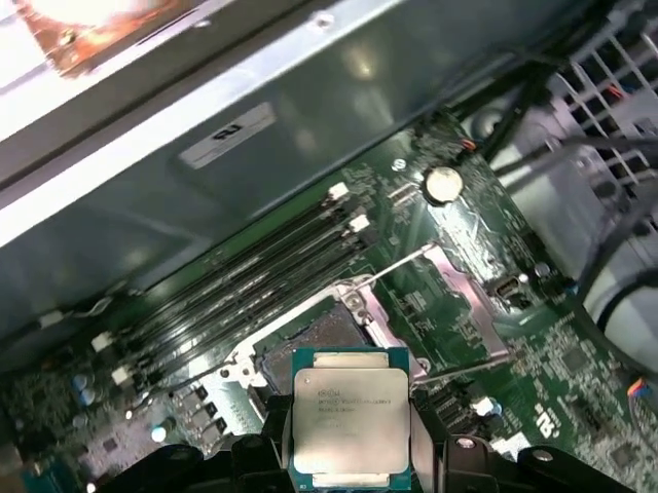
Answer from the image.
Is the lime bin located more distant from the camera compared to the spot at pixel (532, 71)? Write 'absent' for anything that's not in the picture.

absent

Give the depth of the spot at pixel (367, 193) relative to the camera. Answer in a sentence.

The estimated depth of the spot at pixel (367, 193) from the camera is 9.2 inches.

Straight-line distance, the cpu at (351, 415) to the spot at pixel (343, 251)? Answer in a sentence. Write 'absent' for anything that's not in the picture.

The direct distance between the cpu at (351, 415) and the spot at pixel (343, 251) works out to 3.9 inches.

